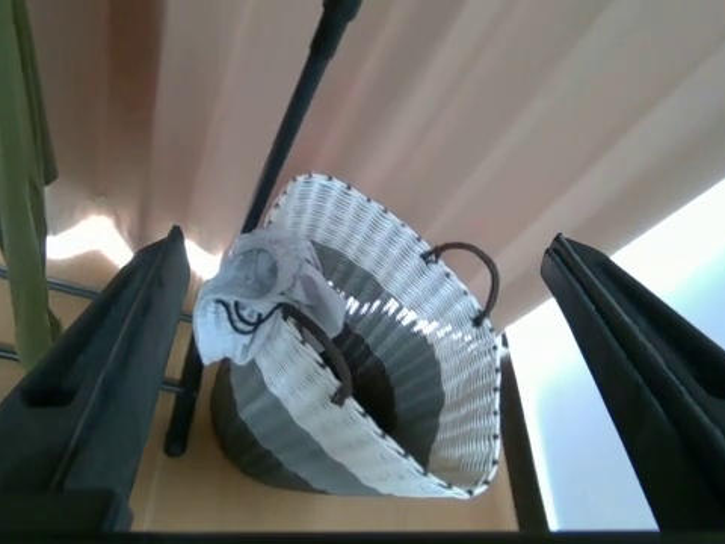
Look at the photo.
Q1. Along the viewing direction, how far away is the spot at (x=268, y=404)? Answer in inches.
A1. About 29.6 inches.

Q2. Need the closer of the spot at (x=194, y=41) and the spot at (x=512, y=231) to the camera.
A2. The closer one is the spot at (x=194, y=41).

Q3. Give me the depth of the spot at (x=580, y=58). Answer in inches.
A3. Roughly 29.0 inches from the viewpoint.

